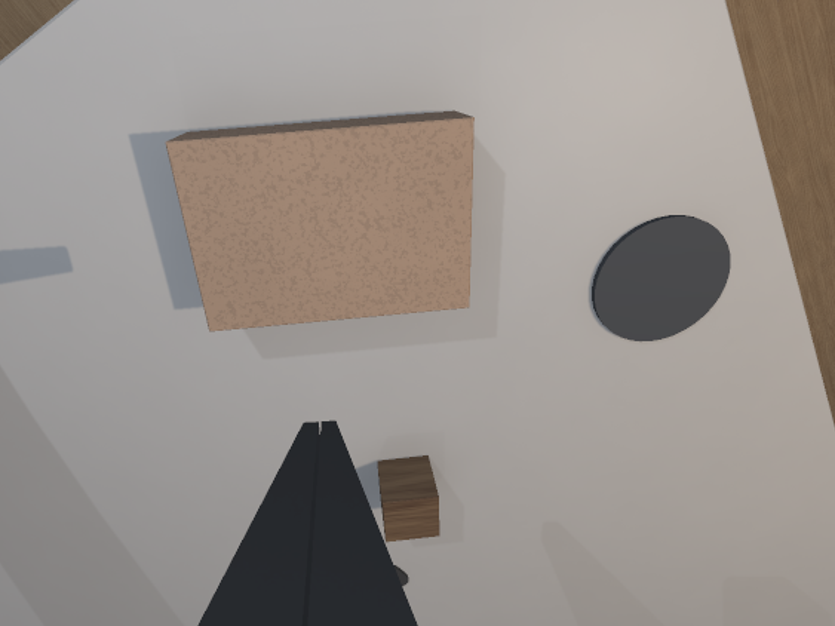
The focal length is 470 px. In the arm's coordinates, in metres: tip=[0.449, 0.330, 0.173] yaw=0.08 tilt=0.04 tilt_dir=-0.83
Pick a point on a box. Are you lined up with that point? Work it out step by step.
Box: pixel (328, 217)
Where the gripper would land: (326, 245)
Gap right in the picture ≈ 0.002 m
Gap up in the picture ≈ 0.016 m
Picture right, in the arm's axes = (cos(yaw), sin(yaw)) = (cos(0.08), sin(0.08)) = (0.997, 0.080)
Picture up, in the arm's axes = (-sin(yaw), cos(yaw)) = (-0.080, 0.997)
Move = gap right * picture right + gap up * picture up = 0.002 * (0.997, 0.080) + 0.016 * (-0.080, 0.997) = (0.001, 0.016) m
New position = tip + move = (0.449, 0.330) + (0.001, 0.016) = (0.450, 0.346) m
Distance to move = sqrt(0.001^2 + 0.016^2) = 0.016 m
Lined up (within 0.02 m)? 0.016 < 0.02, so yes
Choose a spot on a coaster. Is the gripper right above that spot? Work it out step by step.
Coaster: pixel (660, 278)
Where the gripper would land: (326, 245)
Gap right in the picture ≈ 0.215 m
Gap up in the picture ≈ -0.048 m
Picture right, in the arm's axes = (cos(yaw), sin(yaw)) = (cos(0.08), sin(0.08)) = (0.997, 0.080)
Picture up, in the arm's axes = (-sin(yaw), cos(yaw)) = (-0.080, 0.997)
Move = gap right * picture right + gap up * picture up = 0.215 * (0.997, 0.080) + (-0.048) * (-0.080, 0.997) = (0.218, -0.031) m
New position = tip + move = (0.449, 0.330) + (0.218, -0.031) = (0.667, 0.299) m
Distance to move = sqrt(0.218^2 + (-0.031)^2) = 0.220 m
Lined up (within 0.02 m)? 0.220 >= 0.02, so no
